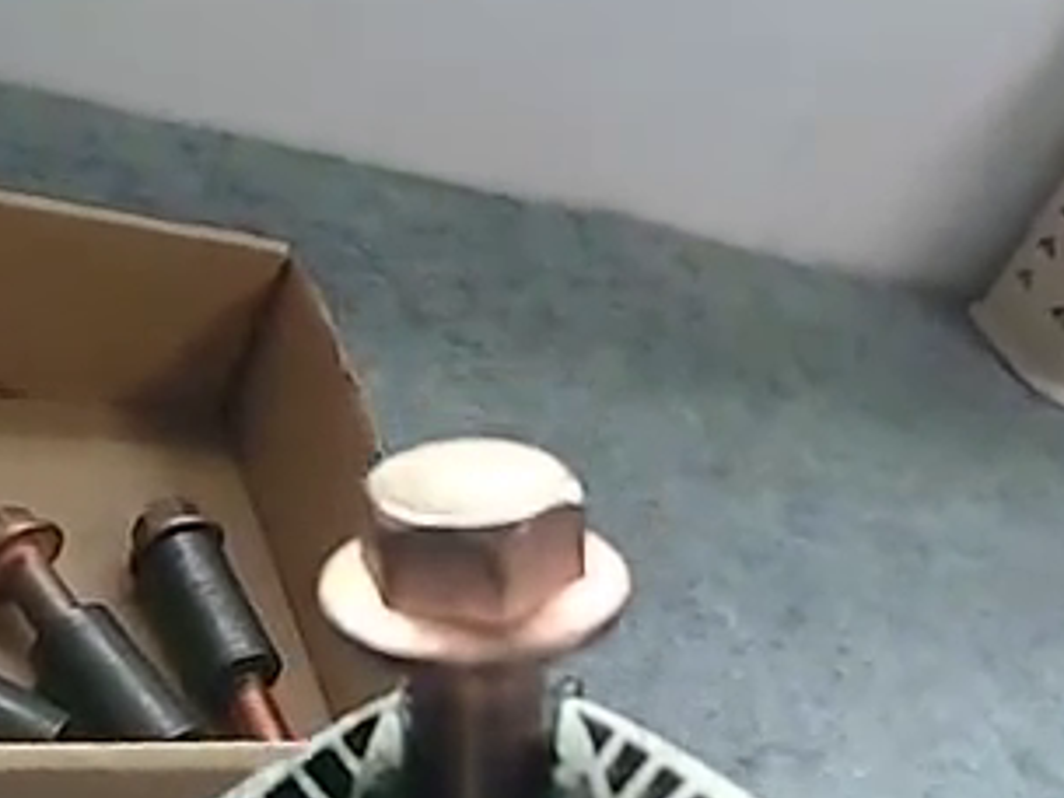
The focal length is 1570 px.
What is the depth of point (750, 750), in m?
0.392
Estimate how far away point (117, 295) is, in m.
0.359
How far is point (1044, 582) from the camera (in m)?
0.532
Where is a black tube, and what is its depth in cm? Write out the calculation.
Position in the image: (103, 680)
Edges: (72, 716), (145, 655)
Size in the image = √((145 − 72)² + (716 − 655)²) = 95 px
Real size ≈ 1.7 cm
Distance from the camera = focal length × real size ÷ size in the image = 1570 × 1.7 ÷ 95 = 28.1 cm
